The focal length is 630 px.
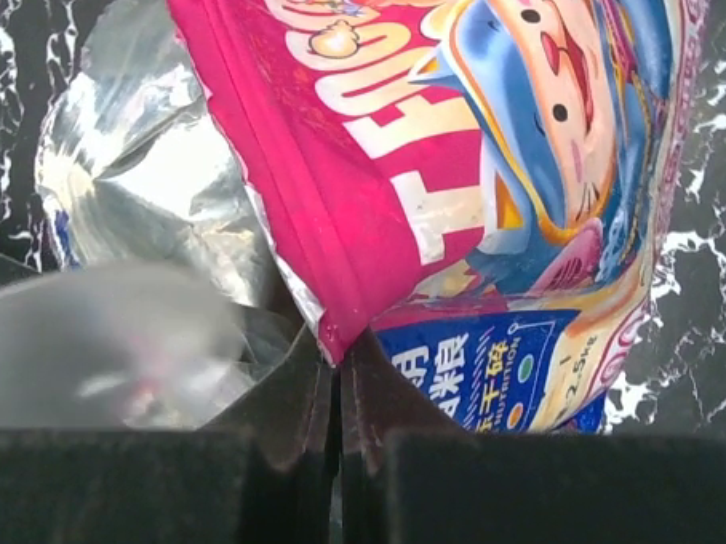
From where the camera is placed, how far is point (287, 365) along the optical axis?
106mm

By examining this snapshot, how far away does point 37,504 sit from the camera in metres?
0.031

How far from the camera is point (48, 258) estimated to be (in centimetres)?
51.6

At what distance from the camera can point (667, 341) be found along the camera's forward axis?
43.6cm

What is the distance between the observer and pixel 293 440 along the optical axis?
75mm

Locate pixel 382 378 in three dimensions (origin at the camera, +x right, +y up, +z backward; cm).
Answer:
(0.3, -1.7, -10.0)

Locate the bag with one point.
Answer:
[504,90]

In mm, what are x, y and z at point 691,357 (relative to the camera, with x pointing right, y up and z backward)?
(224, -58, -436)

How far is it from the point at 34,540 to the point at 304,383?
0.067m

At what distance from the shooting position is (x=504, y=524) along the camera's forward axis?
0.031 m

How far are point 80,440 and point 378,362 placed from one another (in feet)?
0.254

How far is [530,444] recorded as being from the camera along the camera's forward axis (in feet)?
0.113

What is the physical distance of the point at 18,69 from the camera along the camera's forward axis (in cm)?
48.2
